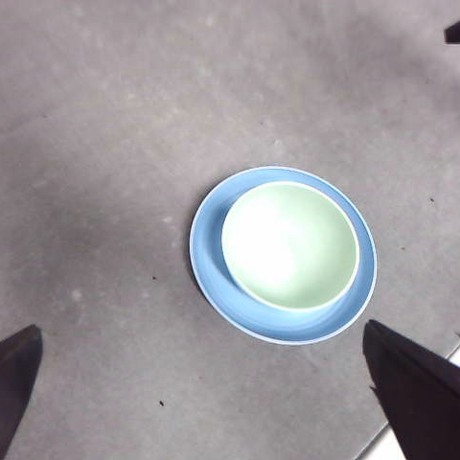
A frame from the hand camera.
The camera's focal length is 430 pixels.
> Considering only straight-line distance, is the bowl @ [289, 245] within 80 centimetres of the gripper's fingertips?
Yes.
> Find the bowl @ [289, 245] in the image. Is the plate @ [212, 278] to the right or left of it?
left
